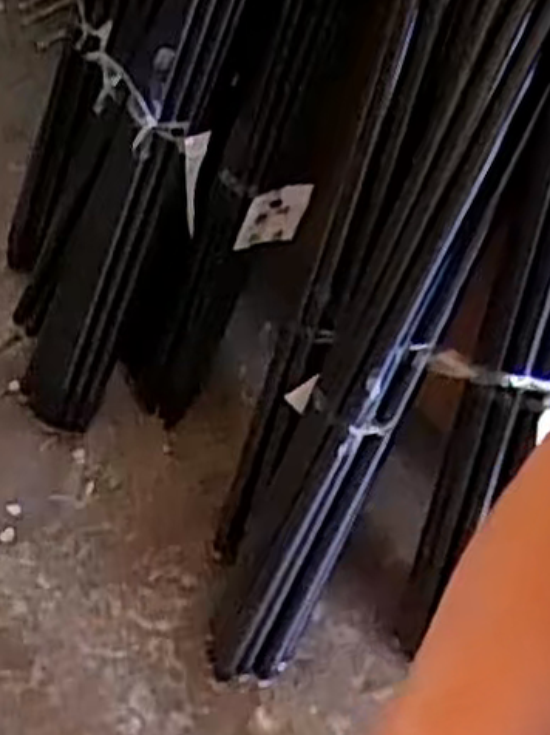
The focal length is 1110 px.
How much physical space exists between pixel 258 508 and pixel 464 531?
21.4 centimetres

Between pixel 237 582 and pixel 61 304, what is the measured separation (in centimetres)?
51.7

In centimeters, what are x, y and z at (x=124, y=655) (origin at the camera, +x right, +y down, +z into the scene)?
(-17.7, 33.7, 129.1)

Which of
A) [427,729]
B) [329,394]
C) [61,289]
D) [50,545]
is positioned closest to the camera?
[427,729]

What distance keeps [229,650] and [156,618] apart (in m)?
0.121

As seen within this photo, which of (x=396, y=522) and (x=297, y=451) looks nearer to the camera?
(x=297, y=451)

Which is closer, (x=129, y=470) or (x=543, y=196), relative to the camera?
(x=543, y=196)

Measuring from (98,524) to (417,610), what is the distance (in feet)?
1.351

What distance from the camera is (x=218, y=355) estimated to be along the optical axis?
1418 mm

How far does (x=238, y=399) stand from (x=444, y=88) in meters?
0.599

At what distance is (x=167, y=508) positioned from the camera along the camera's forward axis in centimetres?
138.5

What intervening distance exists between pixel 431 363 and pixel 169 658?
509mm

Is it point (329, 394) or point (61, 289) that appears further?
point (61, 289)

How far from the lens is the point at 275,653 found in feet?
4.190

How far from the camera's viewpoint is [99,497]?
54.59 inches

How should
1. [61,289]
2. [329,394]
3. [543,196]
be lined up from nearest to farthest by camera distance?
[543,196], [329,394], [61,289]

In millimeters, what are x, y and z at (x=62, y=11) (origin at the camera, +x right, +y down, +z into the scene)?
(-317, -532, 1624)

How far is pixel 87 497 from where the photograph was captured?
4.553 feet

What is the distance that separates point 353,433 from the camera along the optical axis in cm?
109.2

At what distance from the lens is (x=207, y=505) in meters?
1.385

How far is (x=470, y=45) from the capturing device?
941mm

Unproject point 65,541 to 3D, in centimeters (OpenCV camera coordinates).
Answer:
(-26.1, 21.6, 136.3)

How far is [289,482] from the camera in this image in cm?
114.7
